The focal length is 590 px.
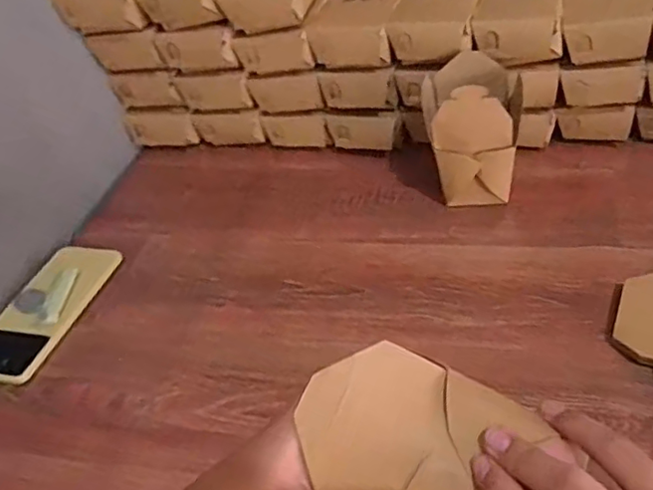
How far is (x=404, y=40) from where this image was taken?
634 mm

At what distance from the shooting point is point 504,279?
544 millimetres

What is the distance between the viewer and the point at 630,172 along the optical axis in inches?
23.97

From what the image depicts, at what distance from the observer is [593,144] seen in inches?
26.23

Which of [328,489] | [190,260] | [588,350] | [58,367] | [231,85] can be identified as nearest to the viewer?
[328,489]

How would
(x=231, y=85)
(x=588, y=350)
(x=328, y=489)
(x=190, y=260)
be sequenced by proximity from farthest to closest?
(x=231, y=85)
(x=190, y=260)
(x=588, y=350)
(x=328, y=489)

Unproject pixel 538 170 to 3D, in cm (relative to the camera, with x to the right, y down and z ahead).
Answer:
(24.2, -8.4, 63.8)

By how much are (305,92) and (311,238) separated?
0.605 ft

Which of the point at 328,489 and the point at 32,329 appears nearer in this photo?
the point at 328,489

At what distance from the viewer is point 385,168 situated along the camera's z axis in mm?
723

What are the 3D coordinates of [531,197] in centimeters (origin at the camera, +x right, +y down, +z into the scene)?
(22.4, -5.1, 61.2)

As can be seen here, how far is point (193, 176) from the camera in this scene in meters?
0.786

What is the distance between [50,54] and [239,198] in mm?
234

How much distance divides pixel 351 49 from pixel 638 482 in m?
0.539

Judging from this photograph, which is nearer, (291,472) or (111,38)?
(291,472)

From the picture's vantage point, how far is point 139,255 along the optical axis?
2.265 ft

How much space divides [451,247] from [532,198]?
0.357ft

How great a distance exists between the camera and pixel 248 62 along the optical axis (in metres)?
0.711

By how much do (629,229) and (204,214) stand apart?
0.474m

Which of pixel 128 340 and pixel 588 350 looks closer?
pixel 588 350

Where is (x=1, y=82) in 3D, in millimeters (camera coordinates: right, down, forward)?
(-296, -154, 628)

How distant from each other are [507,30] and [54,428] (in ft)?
1.856

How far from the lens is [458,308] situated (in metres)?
0.536
